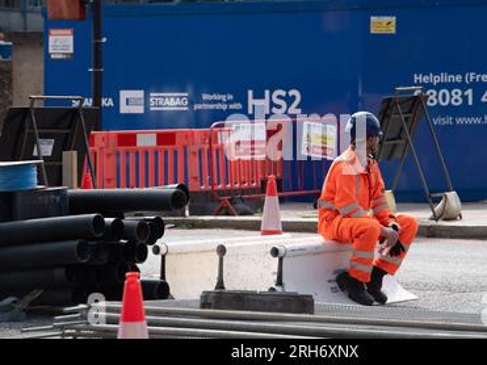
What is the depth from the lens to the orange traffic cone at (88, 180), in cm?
1782.8
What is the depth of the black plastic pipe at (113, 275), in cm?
1246.1
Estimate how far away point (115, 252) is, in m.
12.445
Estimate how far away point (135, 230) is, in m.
12.594
